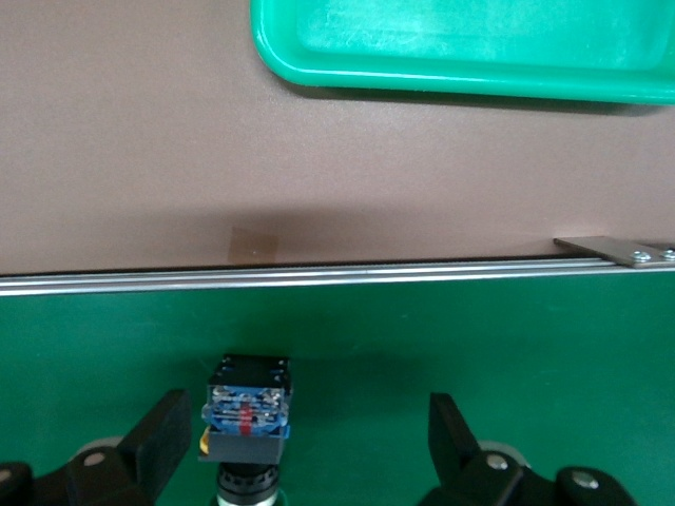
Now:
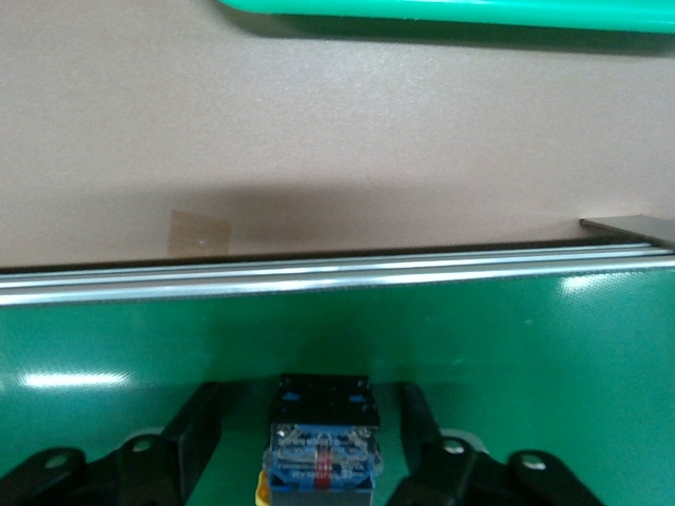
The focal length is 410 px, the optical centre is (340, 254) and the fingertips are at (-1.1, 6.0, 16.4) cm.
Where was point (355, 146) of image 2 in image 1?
[376, 179]
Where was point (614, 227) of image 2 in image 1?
[577, 245]
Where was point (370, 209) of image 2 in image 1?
[387, 228]
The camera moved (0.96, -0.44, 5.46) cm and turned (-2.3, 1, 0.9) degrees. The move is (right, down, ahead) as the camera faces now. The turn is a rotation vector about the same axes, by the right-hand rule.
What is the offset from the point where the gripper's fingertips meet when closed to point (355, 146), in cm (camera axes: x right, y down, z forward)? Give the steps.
In image 1: (376, 179)
Lens distortion: small, but the parallax is too slight for a reliable depth
Estimated depth ≈ 19.1 cm
Right of the camera = (x - centre x) * depth / focal length = (355 - 340) * 19.1 / 410 = 0.7 cm
Down from the camera = (y - centre y) * depth / focal length = (146 - 254) * 19.1 / 410 = -5.0 cm
Offset = (right, down, depth) - fingertips = (0.7, -5.0, 19.1) - (-1.1, 6.0, 16.4) = (1.8, -11.0, 2.7) cm
If I closed now, would that point be between the fingertips? no
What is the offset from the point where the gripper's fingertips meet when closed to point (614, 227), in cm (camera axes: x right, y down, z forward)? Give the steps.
In image 1: (577, 245)
Lens distortion: small
Without the rotation = (577, 245) rotated by (2.3, -1, -0.9) degrees = (568, 225)
Disparity in x = 568 - 614 = -46 px
Pixels from centre = 568 - 340 = 228 px
Depth = (focal length * move right - pixels from centre * move ahead) / disparity = (410 * 0.96 - 228 * 5.46) / (-46) = (393.6 - 1244.88) / (-46) = -851.28 / (-46) = 18.5 cm
Right of the camera ≈ 12.6 cm
Down from the camera ≈ -1.3 cm
Offset = (right, down, depth) - fingertips = (12.6, -1.3, 18.5) - (-1.1, 6.0, 16.4) = (13.7, -7.3, 2.1) cm
If I closed now, would that point be between the fingertips? no
